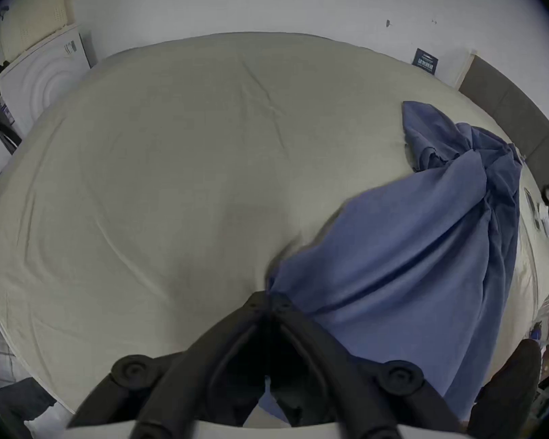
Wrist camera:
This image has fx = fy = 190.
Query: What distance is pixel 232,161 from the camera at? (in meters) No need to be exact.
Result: 0.15 meters
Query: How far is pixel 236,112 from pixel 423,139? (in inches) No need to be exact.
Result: 9 inches
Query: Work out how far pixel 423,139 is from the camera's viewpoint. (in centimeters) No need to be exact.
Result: 19 centimeters
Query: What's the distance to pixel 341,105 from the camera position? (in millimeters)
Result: 212 millimeters
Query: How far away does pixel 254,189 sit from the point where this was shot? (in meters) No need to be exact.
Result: 0.14 meters
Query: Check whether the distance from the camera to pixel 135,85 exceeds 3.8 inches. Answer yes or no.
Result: Yes
